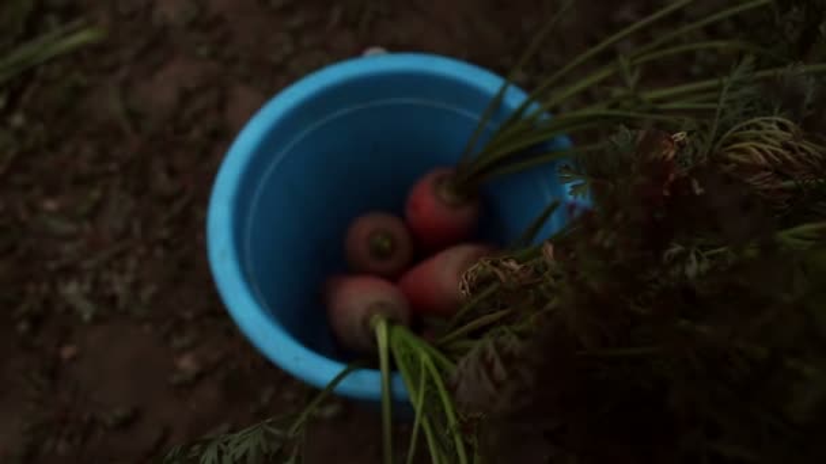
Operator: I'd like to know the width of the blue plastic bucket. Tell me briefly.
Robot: About 26.0 centimetres.
